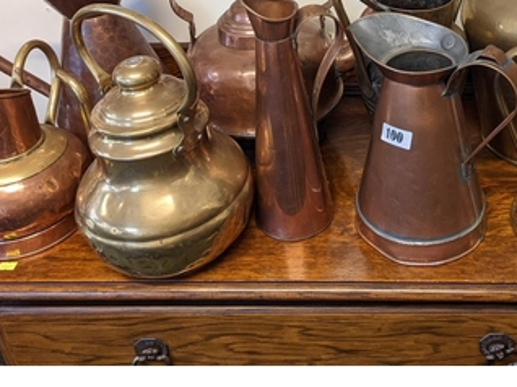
To fit around the kettle lid near (139, 100), the fingers should spread 10.7 cm.
The drawer lies at roughly 115.9 cm from the camera.
Between the copper pot with handle and the kettle lid near (139, 100), the lens is nearest to the kettle lid.
